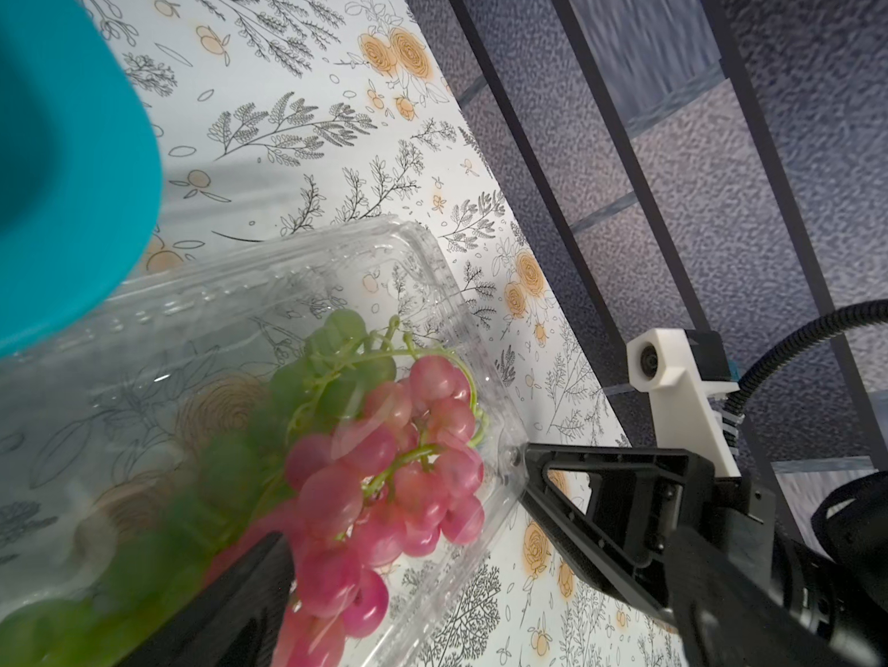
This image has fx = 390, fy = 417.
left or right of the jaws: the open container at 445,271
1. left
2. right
1
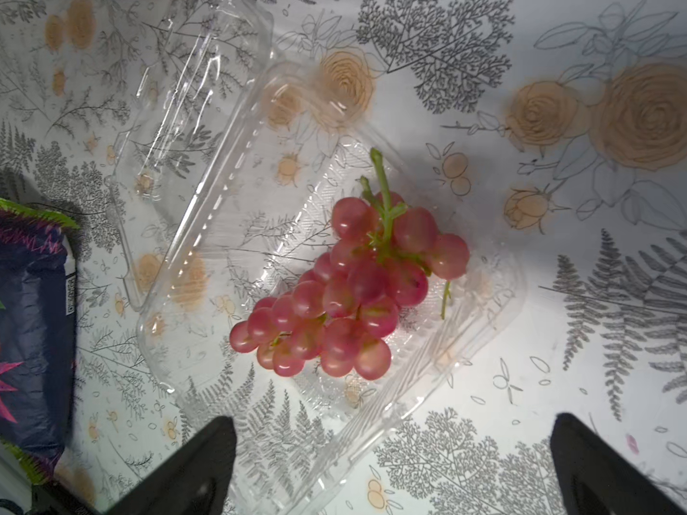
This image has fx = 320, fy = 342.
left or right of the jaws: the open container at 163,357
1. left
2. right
1
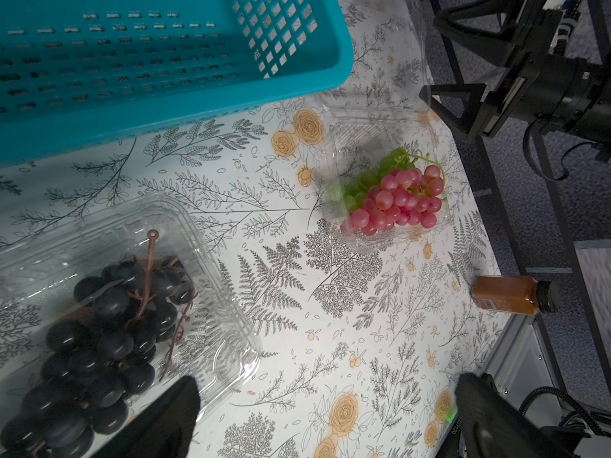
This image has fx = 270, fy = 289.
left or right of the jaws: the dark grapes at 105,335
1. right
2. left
2
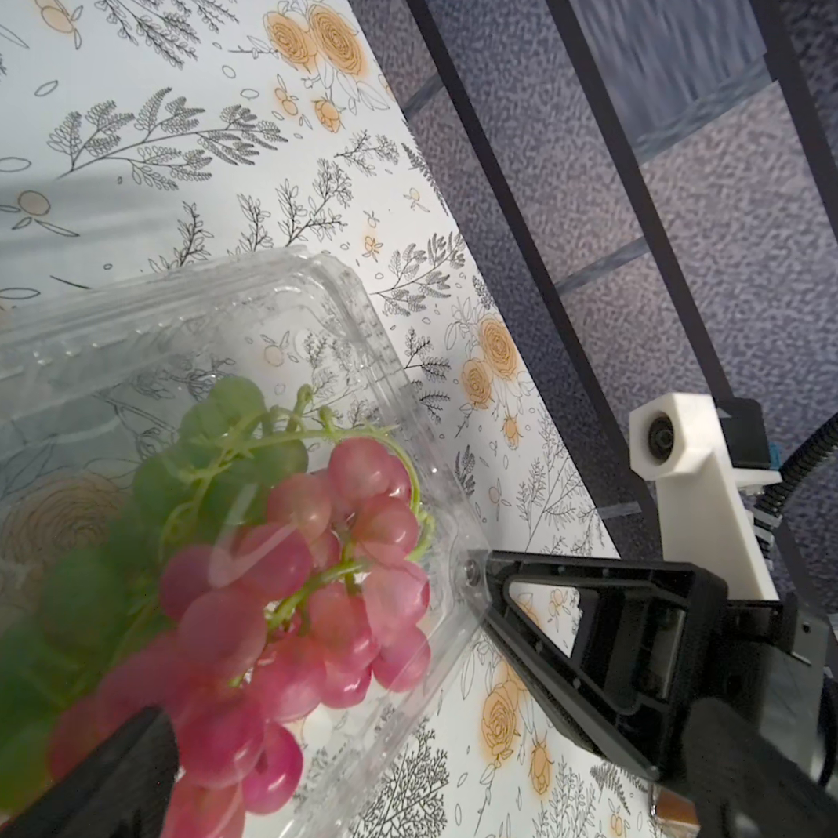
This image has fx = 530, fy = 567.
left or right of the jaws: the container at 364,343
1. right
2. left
2
